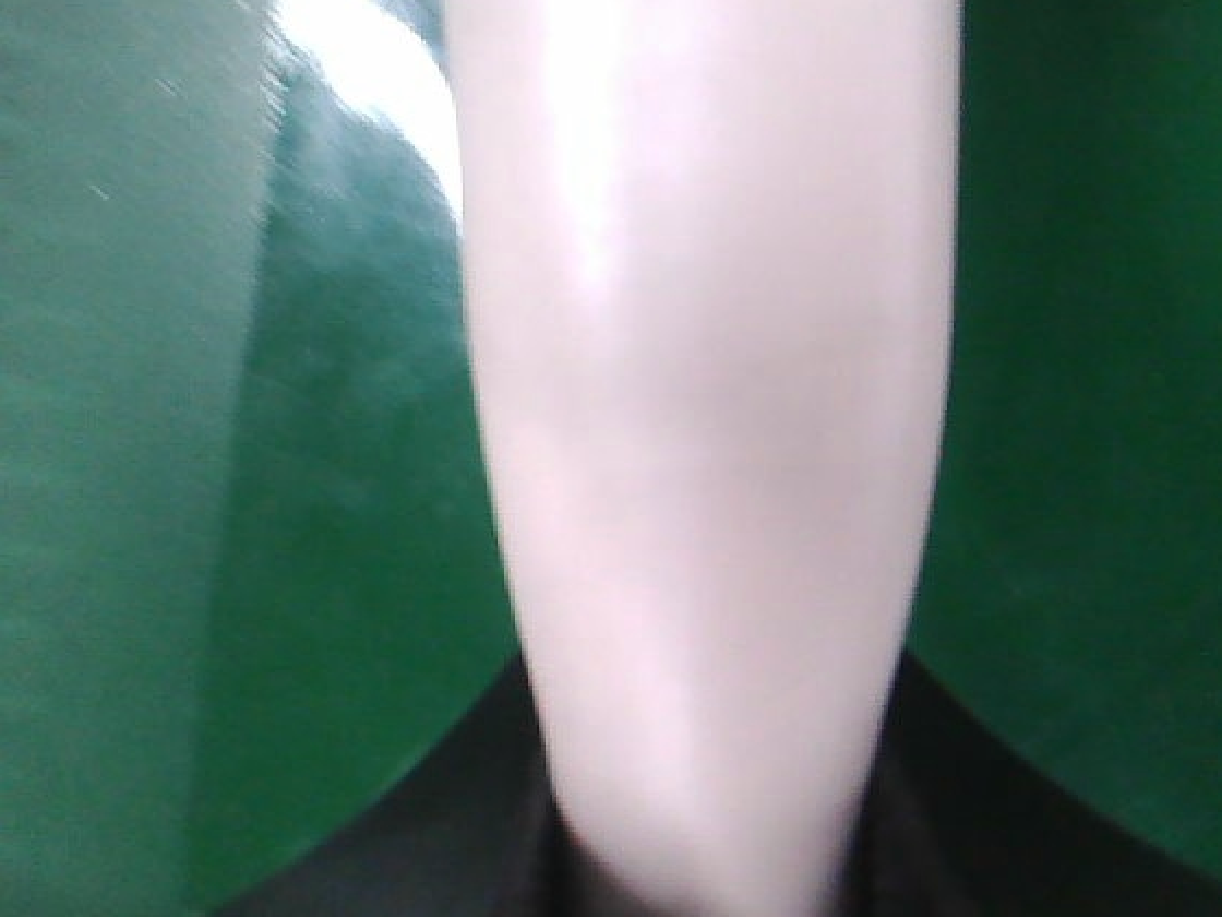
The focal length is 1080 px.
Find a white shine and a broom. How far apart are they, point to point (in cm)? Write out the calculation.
White shine: pixel (356, 36), depth: about 24.7 cm
Broom: pixel (705, 387), depth: about 7.7 cm
Difference across the image: about 11.2 cm
Depth difference = 24.7 - 7.7 = 17.0 cm
Straight-line distance = sqrt(difference across the image^2 + depth difference^2) = sqrt(11.2^2 + 17.0^2) = 20.4 cm
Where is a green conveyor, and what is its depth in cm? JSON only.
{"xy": [1153, 341], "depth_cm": 23.4}
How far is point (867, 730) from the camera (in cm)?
8.6
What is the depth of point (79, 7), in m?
0.257
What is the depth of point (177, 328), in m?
0.261
